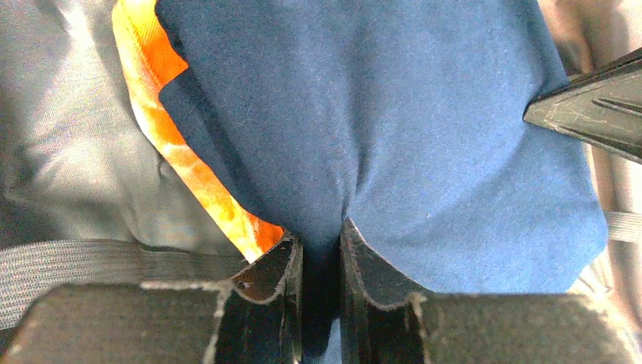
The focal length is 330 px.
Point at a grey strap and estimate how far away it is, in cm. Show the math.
Location: (624, 221)
Edges: (623, 212), (623, 241)
Size in the image = 241 - 212 = 29 px
True size ~ 2.3 cm
Depth = focal length * true size / size in the image = 330 * 2.3 / 29 = 26.2 cm
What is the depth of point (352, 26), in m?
0.14
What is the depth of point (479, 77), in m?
0.18
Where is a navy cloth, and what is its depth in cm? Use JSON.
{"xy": [344, 104], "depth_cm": 14.2}
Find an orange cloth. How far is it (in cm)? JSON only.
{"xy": [152, 64], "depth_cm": 12.6}
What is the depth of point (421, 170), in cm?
16.1
